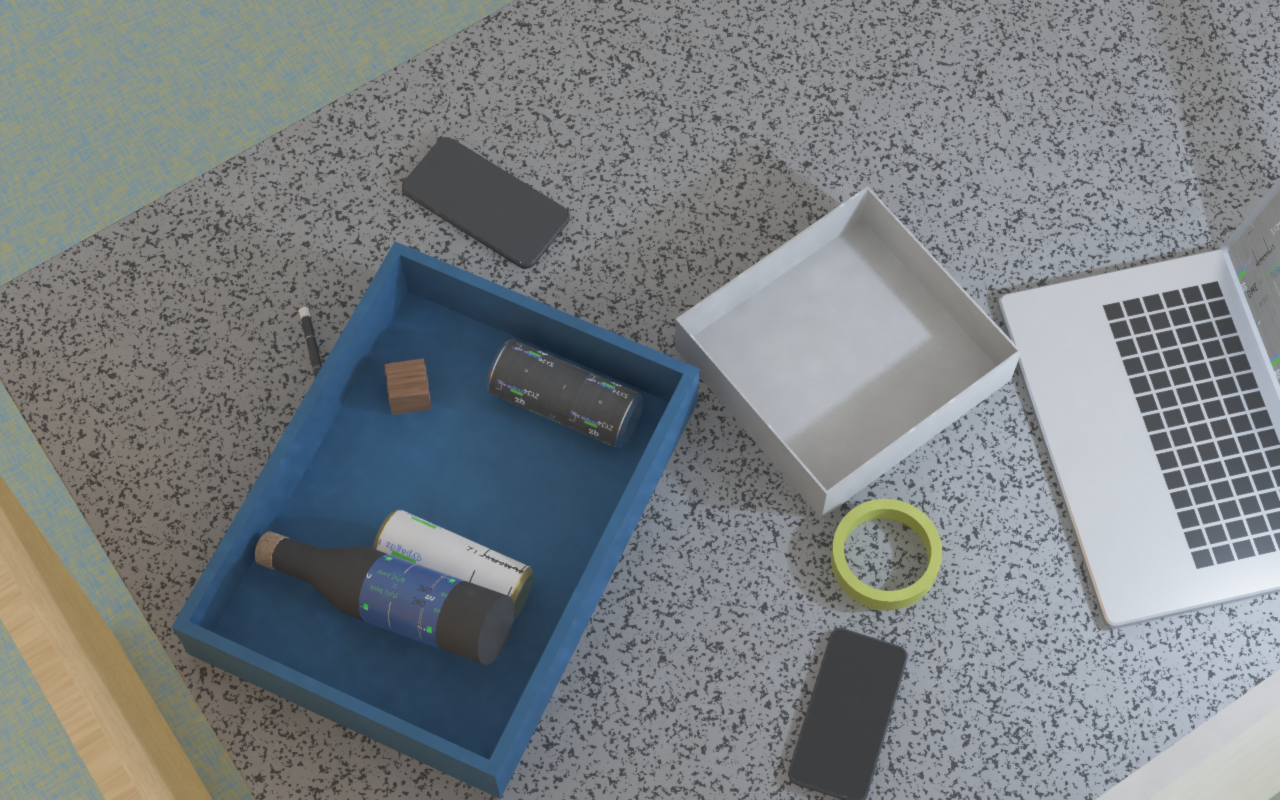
is the roll of tape thinner than 20 centimeters across
(yes/no)
yes
How far is the laptop at (x=1164, y=420) from the can at (x=453, y=556)?
approx. 65 centimeters
Would the bin make it through a 17 centimeters-wide passage? (yes/no)
no
Give an estimate of the distance between the roll of tape at (x=902, y=516) and the bin at (x=845, y=350).
approx. 17 centimeters
